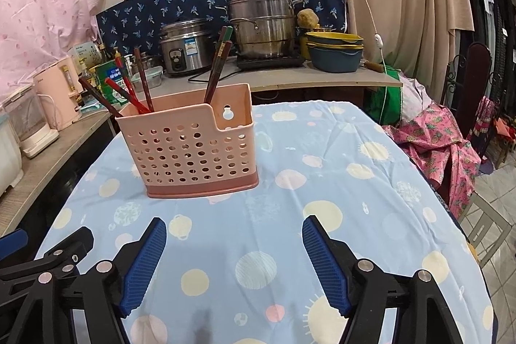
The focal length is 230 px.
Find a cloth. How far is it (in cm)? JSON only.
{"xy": [360, 210], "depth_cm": 26.8}
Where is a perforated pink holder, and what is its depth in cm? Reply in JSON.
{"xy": [193, 152], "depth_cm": 29.7}
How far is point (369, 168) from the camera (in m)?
0.330
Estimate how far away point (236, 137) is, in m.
0.290
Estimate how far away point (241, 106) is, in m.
0.322
